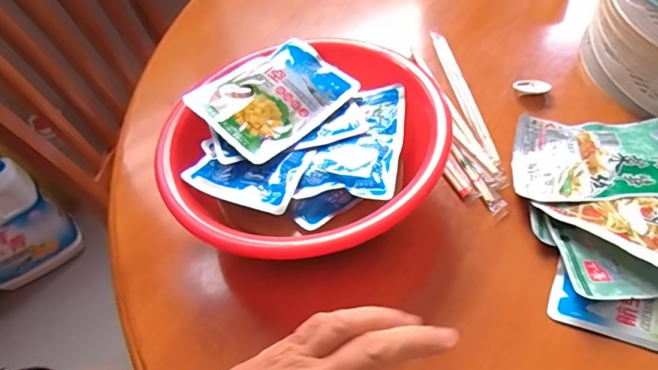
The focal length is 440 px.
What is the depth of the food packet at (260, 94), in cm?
38.3
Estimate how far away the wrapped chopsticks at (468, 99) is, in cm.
45.4
